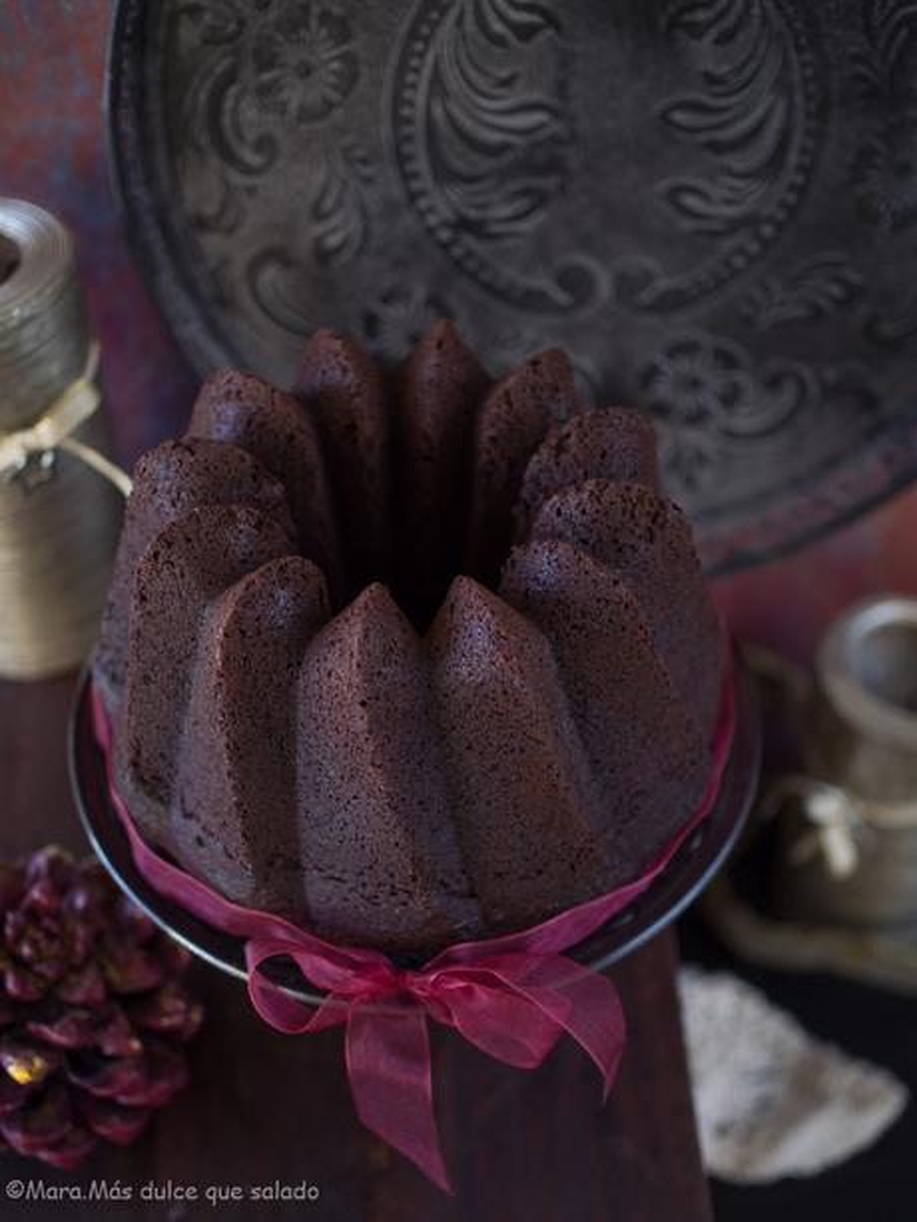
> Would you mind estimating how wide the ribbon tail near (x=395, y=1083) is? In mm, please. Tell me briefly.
I'd put it at 29 millimetres.
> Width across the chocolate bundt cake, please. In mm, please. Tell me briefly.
I'd say 215 millimetres.
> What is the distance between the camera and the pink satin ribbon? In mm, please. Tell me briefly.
About 776 millimetres from the camera.
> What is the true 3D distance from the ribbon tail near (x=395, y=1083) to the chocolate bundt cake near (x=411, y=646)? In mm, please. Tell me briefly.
roughly 163 millimetres
